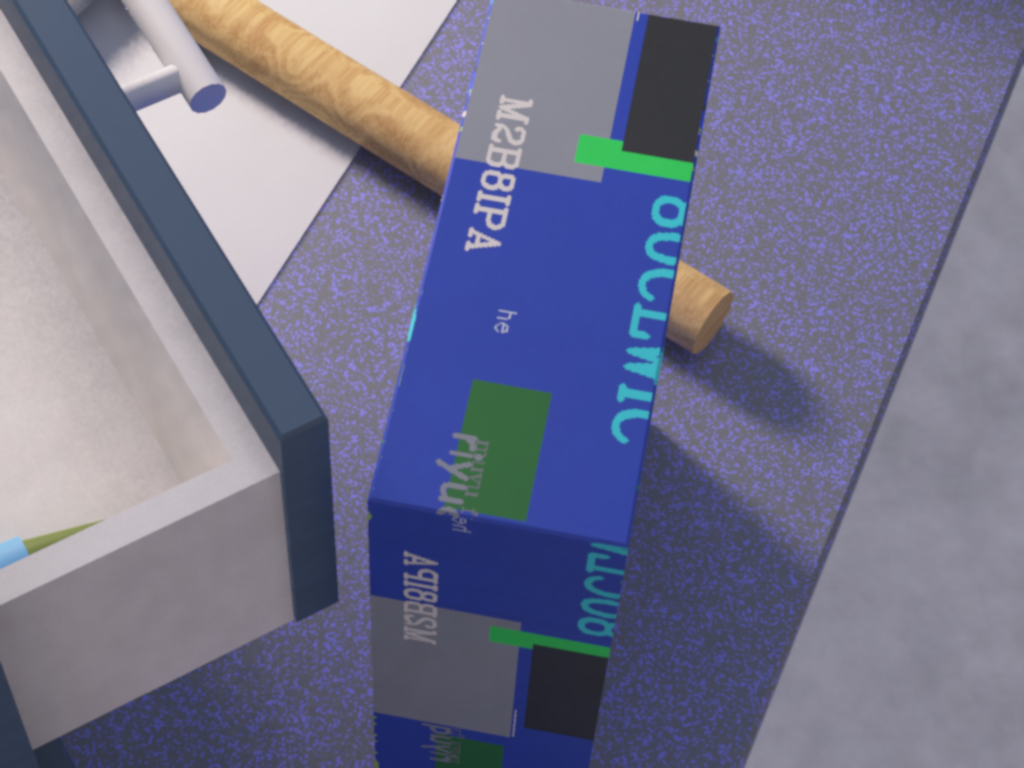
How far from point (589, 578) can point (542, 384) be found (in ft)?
0.15

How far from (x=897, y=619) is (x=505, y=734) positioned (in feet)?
3.96

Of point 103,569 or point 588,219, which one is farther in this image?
point 588,219

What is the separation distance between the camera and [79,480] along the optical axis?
23.77 inches

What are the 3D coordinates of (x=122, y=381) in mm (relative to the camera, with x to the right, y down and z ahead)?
(-105, -1, 620)

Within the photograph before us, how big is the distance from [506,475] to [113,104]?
0.431 ft

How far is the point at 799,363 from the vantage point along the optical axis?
0.79 metres

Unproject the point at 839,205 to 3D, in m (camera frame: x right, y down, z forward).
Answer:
(0.118, -0.064, 0.828)

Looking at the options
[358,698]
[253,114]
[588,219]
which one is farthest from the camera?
[253,114]

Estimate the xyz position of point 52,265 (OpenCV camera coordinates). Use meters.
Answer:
(-0.128, -0.033, 0.638)

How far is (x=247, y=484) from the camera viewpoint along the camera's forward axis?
1.706 feet

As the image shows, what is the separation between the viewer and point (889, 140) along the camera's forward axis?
33.22 inches

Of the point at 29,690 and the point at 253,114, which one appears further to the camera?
the point at 253,114

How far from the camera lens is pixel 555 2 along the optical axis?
1.981ft

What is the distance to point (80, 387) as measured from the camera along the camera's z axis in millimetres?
618

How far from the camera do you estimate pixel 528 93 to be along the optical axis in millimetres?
588

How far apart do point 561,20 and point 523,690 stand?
0.17 metres

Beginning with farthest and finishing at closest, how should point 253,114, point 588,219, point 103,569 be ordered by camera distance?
point 253,114 > point 588,219 > point 103,569

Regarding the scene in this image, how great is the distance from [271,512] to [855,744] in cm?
126.5

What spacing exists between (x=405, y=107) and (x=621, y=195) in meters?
0.25

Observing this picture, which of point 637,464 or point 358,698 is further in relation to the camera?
point 358,698

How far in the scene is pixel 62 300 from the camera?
0.63 metres

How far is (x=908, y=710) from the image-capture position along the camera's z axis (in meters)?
1.75
